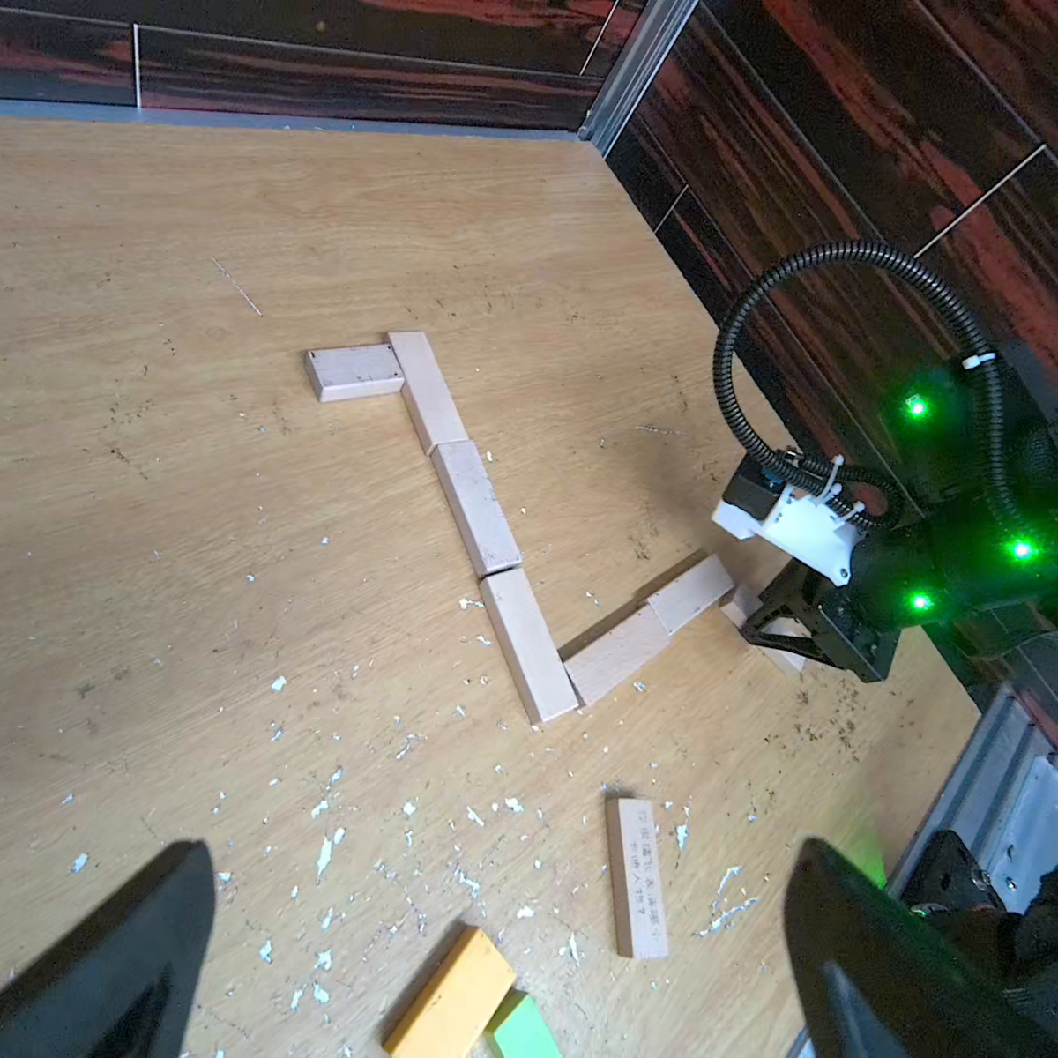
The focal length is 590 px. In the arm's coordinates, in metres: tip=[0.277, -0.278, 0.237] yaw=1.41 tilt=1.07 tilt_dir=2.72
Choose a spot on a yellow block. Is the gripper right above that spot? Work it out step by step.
Yellow block: at (450, 994)
Going straight down, the gripper lands at: (275, 901)
Error right in the image ≈ 0.082 m
Error up in the image ≈ -0.034 m
Image right, in the arm's axes = (cos(yaw), sin(yaw)) = (cos(1.41), sin(1.41)) = (0.160, 0.987)
Image up, in the arm's axes = (-sin(yaw), cos(yaw)) = (-0.987, 0.160)
Move = error right × image right + error up × image up = 0.082 × (0.160, 0.987) + (-0.034) × (-0.987, 0.160) = (0.047, 0.075) m
Target = tip + move = (0.277, -0.278) + (0.047, 0.075) = (0.324, -0.203) m
Distance to move = √(0.047² + 0.075²) = 0.089 m
Lined up (within 0.02 m)? 0.089 ≥ 0.02, so no
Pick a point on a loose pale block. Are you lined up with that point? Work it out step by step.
Loose pale block: at (637, 880)
Going straight down, the gripper lands at: (275, 901)
Error right in the image ≈ 0.193 m
Error up in the image ≈ 0.011 m
Image right, in the arm's axes = (cos(yaw), sin(yaw)) = (cos(1.41), sin(1.41)) = (0.160, 0.987)
Image up, in the arm's axes = (-sin(yaw), cos(yaw)) = (-0.987, 0.160)
Move = error right × image right + error up × image up = 0.193 × (0.160, 0.987) + 0.011 × (-0.987, 0.160) = (0.020, 0.192) m
Target = tip + move = (0.277, -0.278) + (0.020, 0.192) = (0.297, -0.086) m
Distance to move = √(0.020² + 0.192²) = 0.193 m
Lined up (within 0.02 m)? 0.193 ≥ 0.02, so no
